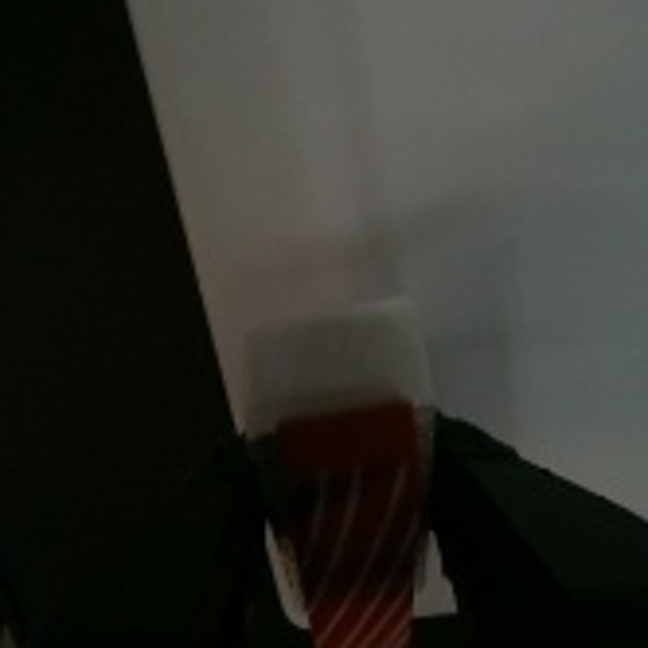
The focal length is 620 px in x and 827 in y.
Let me check the distance from point (x=509, y=33) to point (x=173, y=271). I need it in cm. A rough figure will do. Use a full sentence.

The vector from point (x=509, y=33) to point (x=173, y=271) has a length of 10 centimetres.

Is point (x=462, y=48) at less than 30 centimetres from the camera? (Y/N)

Y

How far away from the viewer does point (x=333, y=138) sit (cm)? A rough figure will do. Use a full sentence.

Point (x=333, y=138) lies at roughly 16 centimetres from the camera.

How much distance lies between point (x=142, y=181) and point (x=333, y=138), point to point (cm)? A rough figure will do. Use a full sentence.

A straight line from point (x=142, y=181) to point (x=333, y=138) would be 5 centimetres long.

Distance from point (x=462, y=48) to point (x=103, y=40) (cm)? A rough figure will do. Use a full sentence.

Measured point to point, point (x=103, y=40) and point (x=462, y=48) are 9 centimetres apart.

